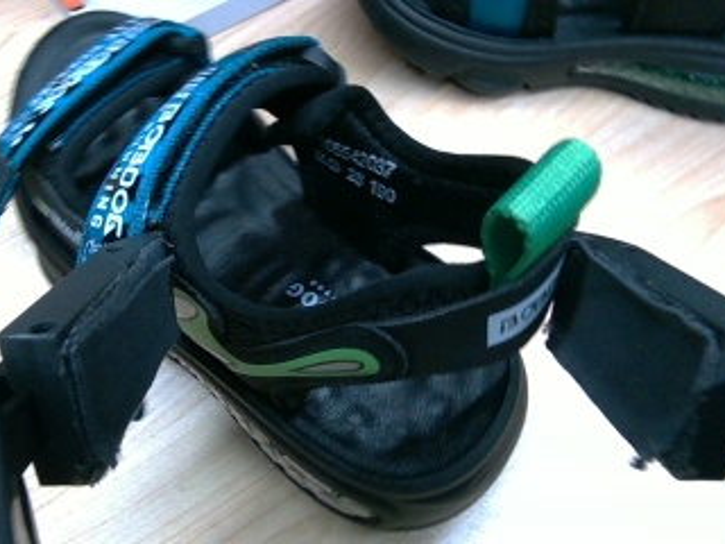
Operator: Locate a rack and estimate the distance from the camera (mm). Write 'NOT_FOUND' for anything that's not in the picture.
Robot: NOT_FOUND
Operator: At which pixel can you see the pale wooden table, and how far away, in mm? Write 'NOT_FOUND' for anything that's not in the picture.
Robot: column 642, row 205, 192 mm
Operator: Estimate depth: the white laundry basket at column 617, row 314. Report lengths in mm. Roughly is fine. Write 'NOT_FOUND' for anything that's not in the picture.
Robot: NOT_FOUND
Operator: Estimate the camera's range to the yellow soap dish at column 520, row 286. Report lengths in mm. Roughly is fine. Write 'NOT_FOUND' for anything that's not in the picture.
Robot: NOT_FOUND
